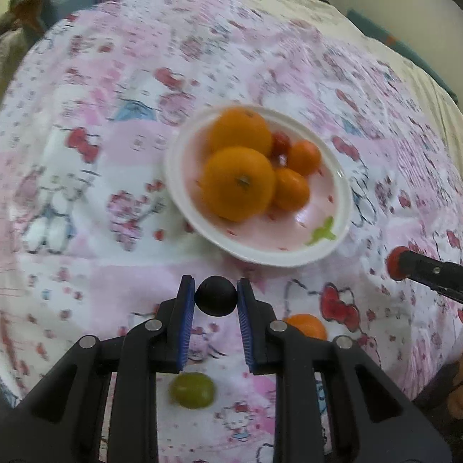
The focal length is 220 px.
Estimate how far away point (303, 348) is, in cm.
6.5
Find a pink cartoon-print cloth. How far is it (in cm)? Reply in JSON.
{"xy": [85, 242], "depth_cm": 15.7}
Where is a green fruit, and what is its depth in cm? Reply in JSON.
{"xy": [192, 391], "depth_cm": 11.8}
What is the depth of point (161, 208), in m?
0.188
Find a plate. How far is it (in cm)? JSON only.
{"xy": [277, 238], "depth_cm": 19.7}
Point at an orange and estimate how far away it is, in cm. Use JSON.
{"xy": [238, 180], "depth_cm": 15.7}
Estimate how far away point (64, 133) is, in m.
0.171
